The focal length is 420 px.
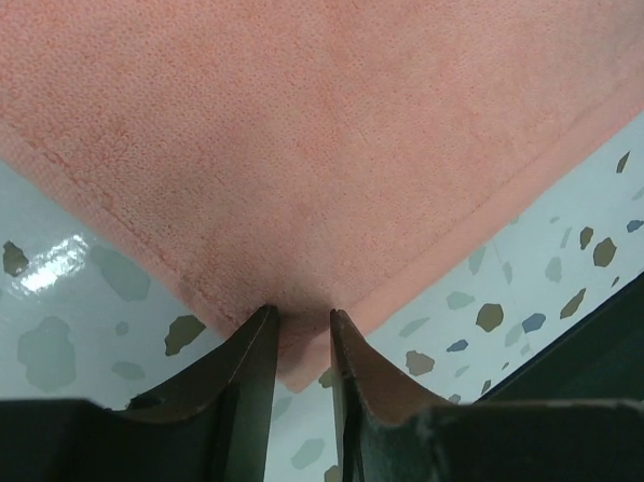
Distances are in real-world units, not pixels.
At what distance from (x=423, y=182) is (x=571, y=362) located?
0.166m

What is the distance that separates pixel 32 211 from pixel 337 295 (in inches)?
3.83

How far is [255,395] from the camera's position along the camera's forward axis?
10.2 cm

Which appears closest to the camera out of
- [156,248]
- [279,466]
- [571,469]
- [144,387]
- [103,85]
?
[571,469]

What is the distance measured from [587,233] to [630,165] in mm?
35

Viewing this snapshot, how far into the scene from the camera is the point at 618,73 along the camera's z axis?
15.9cm

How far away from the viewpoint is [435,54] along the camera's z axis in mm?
129

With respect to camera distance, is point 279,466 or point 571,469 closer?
point 571,469

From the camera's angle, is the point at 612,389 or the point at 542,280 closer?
the point at 542,280

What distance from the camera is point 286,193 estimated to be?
13.0 cm

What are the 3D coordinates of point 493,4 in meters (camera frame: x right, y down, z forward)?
(0.053, -0.073, 0.130)

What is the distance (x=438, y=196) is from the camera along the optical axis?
0.152 m

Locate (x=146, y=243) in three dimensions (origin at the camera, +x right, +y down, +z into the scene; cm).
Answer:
(-5.2, 0.1, 12.4)

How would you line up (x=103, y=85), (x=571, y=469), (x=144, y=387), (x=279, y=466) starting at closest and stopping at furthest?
(x=571, y=469)
(x=103, y=85)
(x=144, y=387)
(x=279, y=466)

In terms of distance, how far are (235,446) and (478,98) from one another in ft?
0.418

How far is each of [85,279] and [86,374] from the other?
0.035 metres

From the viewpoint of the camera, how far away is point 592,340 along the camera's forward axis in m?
0.235

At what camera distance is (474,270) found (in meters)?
0.181

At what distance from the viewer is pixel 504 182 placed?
0.528 ft

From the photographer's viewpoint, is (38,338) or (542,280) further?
(542,280)

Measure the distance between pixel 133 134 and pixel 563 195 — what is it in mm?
171

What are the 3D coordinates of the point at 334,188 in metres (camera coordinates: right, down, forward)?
(0.004, -0.017, 0.135)

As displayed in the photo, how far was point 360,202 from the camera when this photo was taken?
14.1 centimetres
